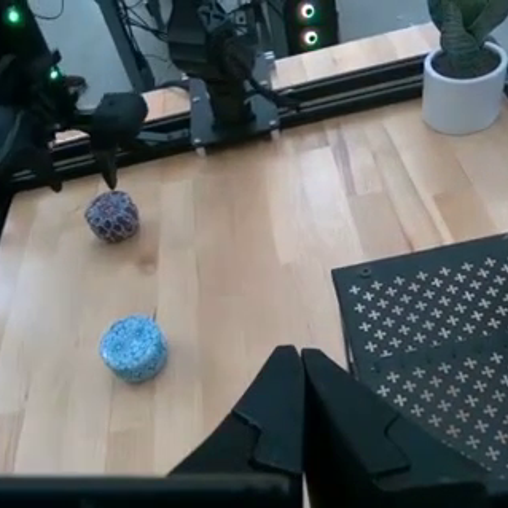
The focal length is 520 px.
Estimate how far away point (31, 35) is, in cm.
43.0
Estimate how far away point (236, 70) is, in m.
0.649
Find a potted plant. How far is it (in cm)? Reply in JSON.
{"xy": [464, 66], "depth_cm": 60.6}
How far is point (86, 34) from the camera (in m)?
2.950
